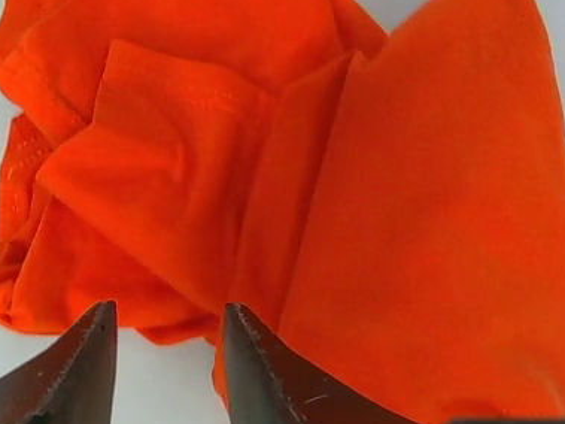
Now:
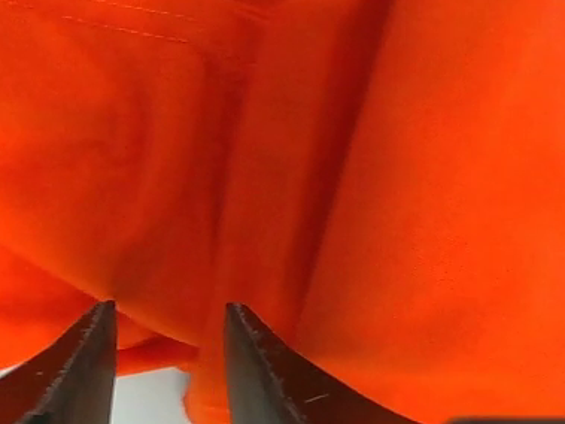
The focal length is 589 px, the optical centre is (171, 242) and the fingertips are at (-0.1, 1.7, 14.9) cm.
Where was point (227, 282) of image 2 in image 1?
[243, 270]
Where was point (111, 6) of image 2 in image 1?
[180, 87]
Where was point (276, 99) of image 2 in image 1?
[277, 150]
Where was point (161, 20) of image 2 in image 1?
[211, 96]
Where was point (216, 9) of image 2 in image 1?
[245, 91]
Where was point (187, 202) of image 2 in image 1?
[218, 212]
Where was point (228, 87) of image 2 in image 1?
[249, 141]
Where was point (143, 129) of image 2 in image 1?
[195, 163]
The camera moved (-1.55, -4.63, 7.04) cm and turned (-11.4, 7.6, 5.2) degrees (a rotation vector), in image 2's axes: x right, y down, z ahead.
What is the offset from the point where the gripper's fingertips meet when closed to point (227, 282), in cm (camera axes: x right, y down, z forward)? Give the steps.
In image 1: (243, 270)
Lens distortion: small
Without the rotation = (243, 270) rotated by (11.4, -7.6, -5.2) degrees = (162, 149)
Parallax in y = 149 - 282 = -133 px
Pixels from centre = 149 - 242 = -93 px
Depth = (focal length * move down - pixels from centre * move ahead) / parallax = (589 * (-4.63) - (-93) * 7.04) / (-133) = (-2727.07 - (-654.72)) / (-133) = -2072.35 / (-133) = 15.6 cm
Right of the camera = (x - centre x) * depth / focal length = (227 - 171) * 15.6 / 589 = 1.5 cm
Down from the camera = (y - centre y) * depth / focal length = (282 - 242) * 15.6 / 589 = 1.1 cm
Offset = (right, down, depth) - fingertips = (1.5, 1.1, 15.6) - (-0.1, 1.7, 14.9) = (1.6, -0.6, 0.7) cm
Is that point where the fingertips would close? maybe
